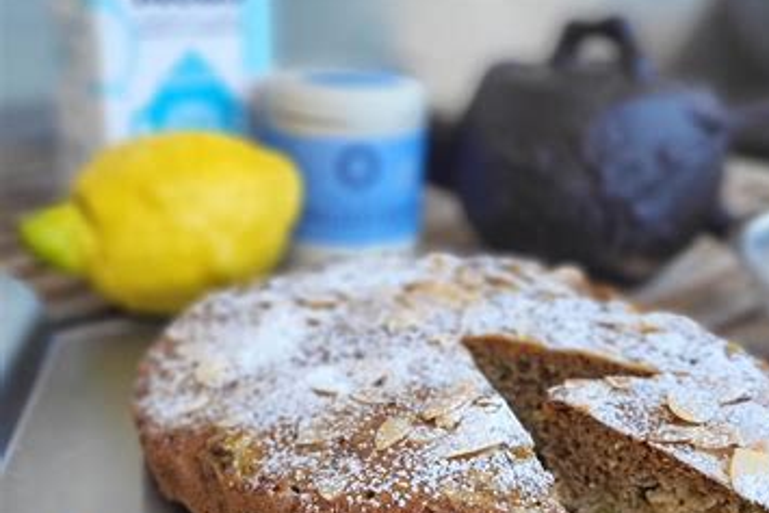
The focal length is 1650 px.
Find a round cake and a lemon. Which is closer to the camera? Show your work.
Round cake: pixel (466, 425), depth ≈ 52.7 cm
Lemon: pixel (170, 219), depth ≈ 65.2 cm
Depths: 52.7 < 65.2
Closer: round cake
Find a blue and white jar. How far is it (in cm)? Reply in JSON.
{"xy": [349, 156], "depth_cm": 71.8}
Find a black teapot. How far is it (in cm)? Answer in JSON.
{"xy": [603, 156], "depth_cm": 69.5}
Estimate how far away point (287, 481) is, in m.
0.52
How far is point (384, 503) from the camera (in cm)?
50.5
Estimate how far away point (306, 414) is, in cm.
53.9
